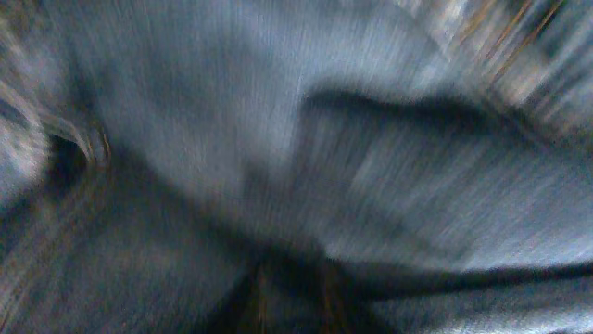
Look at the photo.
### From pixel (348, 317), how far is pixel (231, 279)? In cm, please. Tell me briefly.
roughly 6.5 cm

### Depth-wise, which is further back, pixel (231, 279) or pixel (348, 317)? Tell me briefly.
It's pixel (231, 279).

